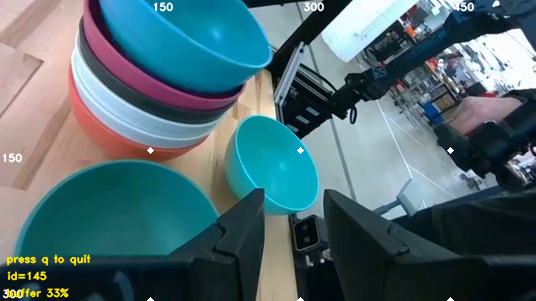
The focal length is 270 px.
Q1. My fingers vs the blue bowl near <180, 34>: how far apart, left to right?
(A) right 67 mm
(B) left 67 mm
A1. B

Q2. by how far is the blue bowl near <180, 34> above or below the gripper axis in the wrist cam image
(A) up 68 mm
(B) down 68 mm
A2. A

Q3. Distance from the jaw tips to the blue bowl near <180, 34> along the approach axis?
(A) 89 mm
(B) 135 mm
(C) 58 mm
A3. A

